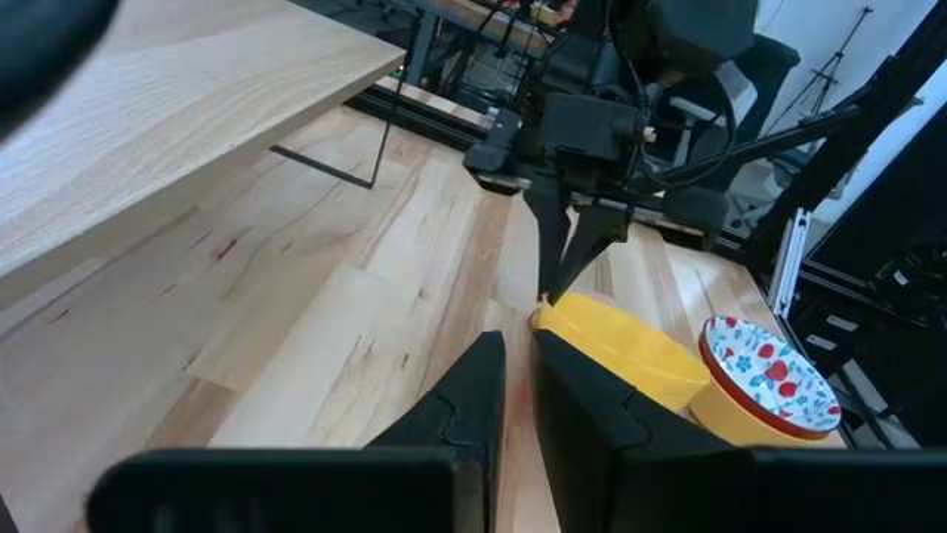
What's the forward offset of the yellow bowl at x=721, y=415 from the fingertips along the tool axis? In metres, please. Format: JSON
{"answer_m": 0.219}
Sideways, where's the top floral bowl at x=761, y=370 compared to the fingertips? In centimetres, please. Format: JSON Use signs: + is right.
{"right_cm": 25.1}
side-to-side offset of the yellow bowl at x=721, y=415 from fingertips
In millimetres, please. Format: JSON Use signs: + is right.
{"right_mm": 182}
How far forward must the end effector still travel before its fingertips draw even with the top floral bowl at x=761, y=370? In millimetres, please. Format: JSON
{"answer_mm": 285}
